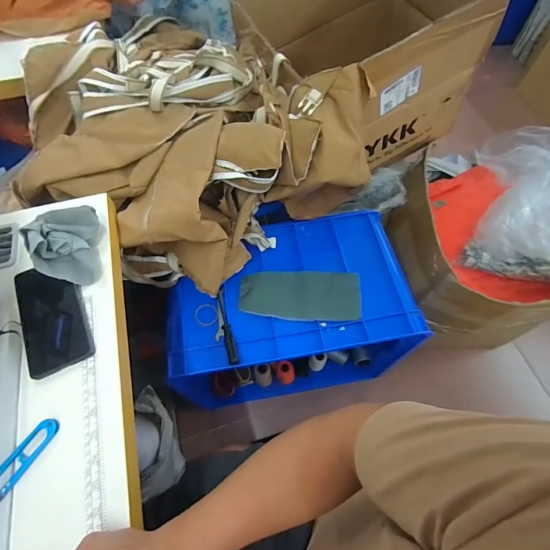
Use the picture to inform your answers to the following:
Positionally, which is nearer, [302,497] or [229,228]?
[302,497]

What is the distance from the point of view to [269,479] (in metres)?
0.331

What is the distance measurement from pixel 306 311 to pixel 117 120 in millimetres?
563

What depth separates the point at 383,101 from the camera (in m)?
0.758

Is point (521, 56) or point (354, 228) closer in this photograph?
point (354, 228)

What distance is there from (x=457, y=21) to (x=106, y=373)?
89.4 cm

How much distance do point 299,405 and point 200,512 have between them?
2.646ft

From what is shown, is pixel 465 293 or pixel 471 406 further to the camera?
pixel 471 406

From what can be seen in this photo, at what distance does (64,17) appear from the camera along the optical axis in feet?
2.714

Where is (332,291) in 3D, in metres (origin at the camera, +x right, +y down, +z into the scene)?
(0.132, 0.038, 0.751)

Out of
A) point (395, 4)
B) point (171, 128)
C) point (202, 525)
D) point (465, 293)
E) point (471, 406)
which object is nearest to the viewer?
point (202, 525)

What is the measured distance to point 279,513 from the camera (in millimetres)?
322

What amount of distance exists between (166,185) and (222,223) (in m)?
0.151

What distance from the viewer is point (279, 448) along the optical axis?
34.2 centimetres

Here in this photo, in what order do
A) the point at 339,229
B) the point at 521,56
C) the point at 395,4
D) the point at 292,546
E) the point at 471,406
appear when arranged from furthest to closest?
the point at 521,56, the point at 471,406, the point at 395,4, the point at 339,229, the point at 292,546

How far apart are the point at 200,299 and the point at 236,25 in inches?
26.82

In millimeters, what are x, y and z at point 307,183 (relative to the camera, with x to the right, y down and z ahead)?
(66, -182, 662)

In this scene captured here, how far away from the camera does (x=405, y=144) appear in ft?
3.055

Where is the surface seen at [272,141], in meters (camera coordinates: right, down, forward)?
(-0.004, -0.241, 0.596)

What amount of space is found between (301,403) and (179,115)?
907 millimetres

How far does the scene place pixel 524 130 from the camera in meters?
0.854

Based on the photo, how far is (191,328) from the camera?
0.724m

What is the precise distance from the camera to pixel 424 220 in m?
0.863
